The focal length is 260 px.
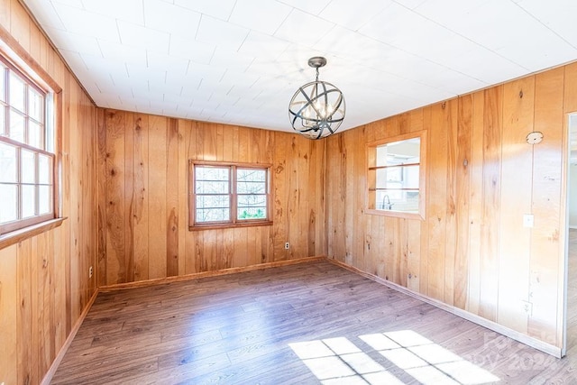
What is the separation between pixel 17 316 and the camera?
4.74 feet

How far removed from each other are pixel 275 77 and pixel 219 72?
0.52m

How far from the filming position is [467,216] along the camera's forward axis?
9.29 feet

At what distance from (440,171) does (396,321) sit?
1.81m

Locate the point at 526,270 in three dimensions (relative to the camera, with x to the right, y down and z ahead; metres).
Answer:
(2.20, 0.72, 2.36)

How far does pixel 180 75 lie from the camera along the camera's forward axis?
2432 millimetres

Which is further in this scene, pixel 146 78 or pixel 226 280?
pixel 226 280

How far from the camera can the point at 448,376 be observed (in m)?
1.92

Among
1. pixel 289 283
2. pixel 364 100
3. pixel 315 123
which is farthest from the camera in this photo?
pixel 289 283

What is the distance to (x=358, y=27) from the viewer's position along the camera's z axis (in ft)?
5.51

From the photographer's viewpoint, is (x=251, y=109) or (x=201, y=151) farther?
(x=201, y=151)

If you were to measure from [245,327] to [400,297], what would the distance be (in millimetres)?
2037

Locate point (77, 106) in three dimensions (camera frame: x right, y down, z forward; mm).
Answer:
(-2109, -854, 2547)

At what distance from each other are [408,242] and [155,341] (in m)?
3.15

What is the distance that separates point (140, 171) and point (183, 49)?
2324mm

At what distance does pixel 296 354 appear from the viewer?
85.4 inches

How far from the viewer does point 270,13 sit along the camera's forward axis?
5.11ft

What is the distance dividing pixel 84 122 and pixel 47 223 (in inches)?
61.9

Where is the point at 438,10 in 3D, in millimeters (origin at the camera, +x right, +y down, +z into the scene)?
(892, -1082, 1518)

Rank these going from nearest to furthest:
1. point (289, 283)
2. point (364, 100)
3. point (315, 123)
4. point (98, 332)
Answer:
1. point (315, 123)
2. point (98, 332)
3. point (364, 100)
4. point (289, 283)

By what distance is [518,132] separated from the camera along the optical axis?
2418mm

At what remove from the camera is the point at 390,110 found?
3463 millimetres

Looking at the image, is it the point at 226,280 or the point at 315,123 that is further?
the point at 226,280
